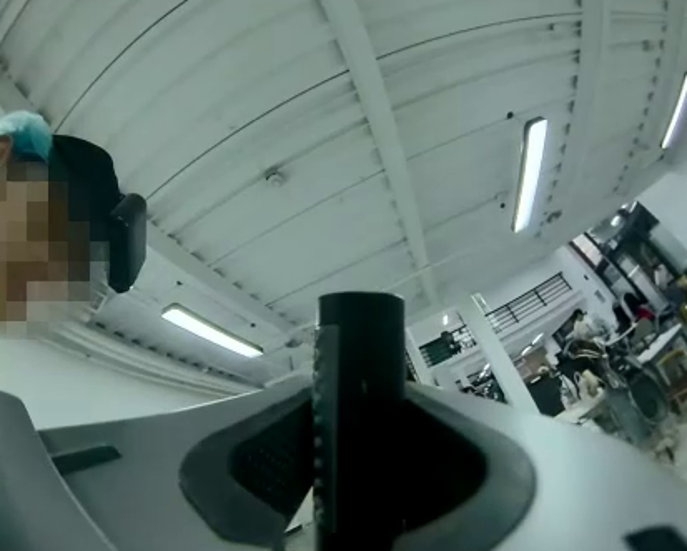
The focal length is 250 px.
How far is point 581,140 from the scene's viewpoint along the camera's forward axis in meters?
1.561

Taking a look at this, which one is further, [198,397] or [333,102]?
[198,397]

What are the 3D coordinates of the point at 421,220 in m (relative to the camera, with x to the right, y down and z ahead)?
(0.698, -0.491, 2.136)

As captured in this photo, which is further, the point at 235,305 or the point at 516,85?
the point at 235,305

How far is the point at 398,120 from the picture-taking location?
1.380m

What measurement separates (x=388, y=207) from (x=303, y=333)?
191.2 centimetres

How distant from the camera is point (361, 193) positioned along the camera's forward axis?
5.788 feet

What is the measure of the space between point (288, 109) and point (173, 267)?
129.1 centimetres

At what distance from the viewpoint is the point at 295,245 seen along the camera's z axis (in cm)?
200.5

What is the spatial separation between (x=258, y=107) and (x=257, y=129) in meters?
0.123

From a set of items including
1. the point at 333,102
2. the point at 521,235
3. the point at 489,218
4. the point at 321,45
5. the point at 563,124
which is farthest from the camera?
the point at 521,235

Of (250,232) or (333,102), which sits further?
(250,232)

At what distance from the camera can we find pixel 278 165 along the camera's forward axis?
145.1cm

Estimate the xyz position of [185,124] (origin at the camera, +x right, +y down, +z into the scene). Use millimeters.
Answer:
(-870, -805, 1111)

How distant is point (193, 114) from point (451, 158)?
5.665ft

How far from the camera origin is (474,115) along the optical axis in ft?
4.653

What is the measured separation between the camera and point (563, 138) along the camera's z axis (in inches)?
66.14

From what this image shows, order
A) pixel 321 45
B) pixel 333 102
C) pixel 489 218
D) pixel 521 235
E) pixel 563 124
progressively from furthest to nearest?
1. pixel 521 235
2. pixel 489 218
3. pixel 563 124
4. pixel 333 102
5. pixel 321 45

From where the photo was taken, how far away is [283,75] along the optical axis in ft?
3.476

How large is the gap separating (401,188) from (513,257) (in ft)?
7.836

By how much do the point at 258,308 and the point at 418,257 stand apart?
1638 mm

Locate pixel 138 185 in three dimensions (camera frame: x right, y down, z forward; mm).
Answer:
(-1286, -541, 1280)

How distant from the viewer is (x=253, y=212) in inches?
65.49
